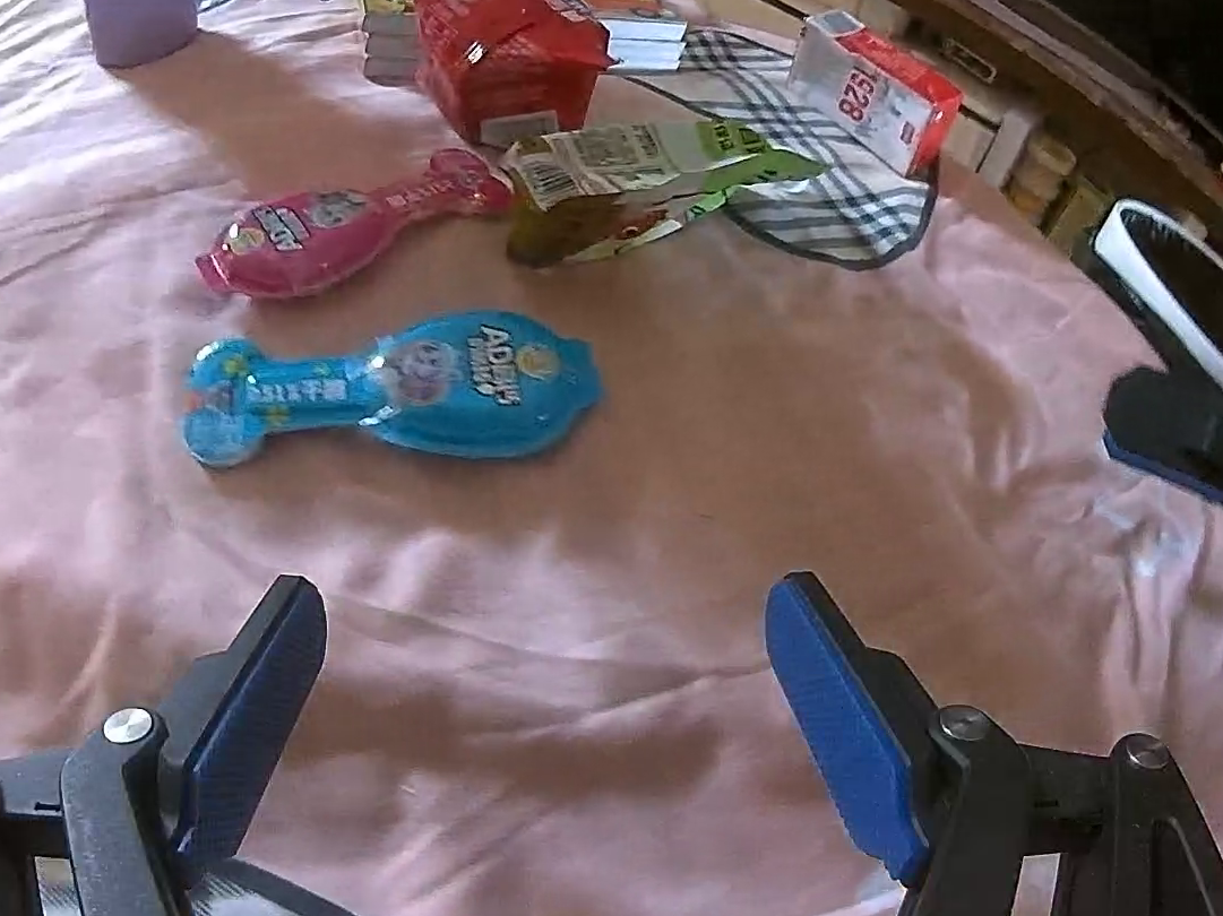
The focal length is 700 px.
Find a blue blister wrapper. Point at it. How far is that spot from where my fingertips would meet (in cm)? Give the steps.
Where the fingertips would meet: pixel (543, 583), depth: about 13.1 cm
Blue blister wrapper: pixel (390, 388), depth: about 17.1 cm
Forward = object depth - fingertip depth = 17.1 - 13.1 = 4.0 cm
Right of the fingertips: about -3.8 cm
Down from the fingertips: about -3.8 cm
Straight-line distance = sqrt(forward^2 + right^2 + down^2) = sqrt(4.0^2 + (-3.8)^2 + (-3.8)^2) = 6.7 cm
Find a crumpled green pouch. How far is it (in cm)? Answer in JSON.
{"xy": [636, 189], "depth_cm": 19.8}
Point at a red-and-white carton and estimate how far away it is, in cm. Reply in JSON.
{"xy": [875, 94], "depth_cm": 29.2}
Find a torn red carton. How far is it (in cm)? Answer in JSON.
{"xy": [507, 60], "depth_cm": 22.4}
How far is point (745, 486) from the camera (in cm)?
18.1
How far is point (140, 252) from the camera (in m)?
0.205
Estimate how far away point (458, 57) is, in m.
0.229
